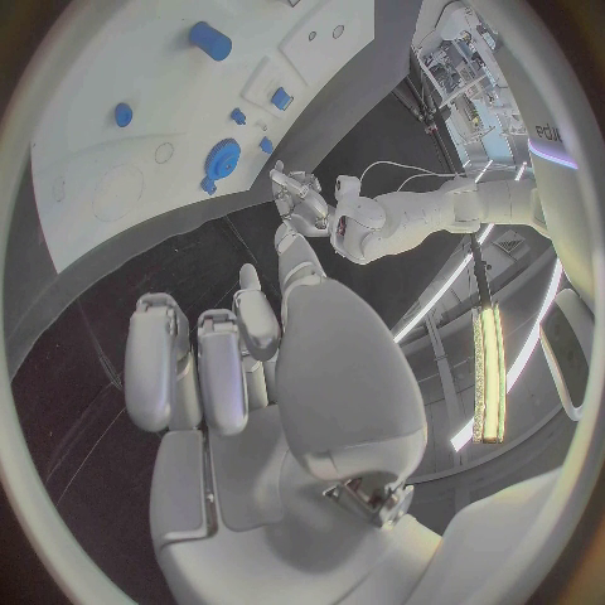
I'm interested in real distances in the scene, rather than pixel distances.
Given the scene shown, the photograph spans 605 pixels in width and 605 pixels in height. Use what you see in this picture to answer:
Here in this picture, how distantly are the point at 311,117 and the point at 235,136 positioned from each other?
8.46 inches

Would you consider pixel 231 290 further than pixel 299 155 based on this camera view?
Yes

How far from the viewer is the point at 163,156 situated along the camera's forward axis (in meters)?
0.129

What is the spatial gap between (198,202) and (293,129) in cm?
23.4

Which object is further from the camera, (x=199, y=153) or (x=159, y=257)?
(x=159, y=257)

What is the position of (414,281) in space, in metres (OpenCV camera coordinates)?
(0.888, -0.124, 1.106)

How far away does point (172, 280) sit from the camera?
2.045 ft

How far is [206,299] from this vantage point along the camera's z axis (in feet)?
2.457

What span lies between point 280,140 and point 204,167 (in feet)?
0.610

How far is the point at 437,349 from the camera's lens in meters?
1.991

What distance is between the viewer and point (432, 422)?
1.985 metres

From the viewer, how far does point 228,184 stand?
296 millimetres

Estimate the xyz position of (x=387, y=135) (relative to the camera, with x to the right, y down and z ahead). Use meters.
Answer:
(0.401, -0.591, 0.549)

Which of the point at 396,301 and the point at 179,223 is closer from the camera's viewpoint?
the point at 179,223

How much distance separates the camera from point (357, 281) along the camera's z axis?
1051mm

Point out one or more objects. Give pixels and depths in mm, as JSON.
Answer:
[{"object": "gear", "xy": [222, 159], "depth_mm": 201}]

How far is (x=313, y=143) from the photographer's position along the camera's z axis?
0.430 m

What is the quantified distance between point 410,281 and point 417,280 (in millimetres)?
85
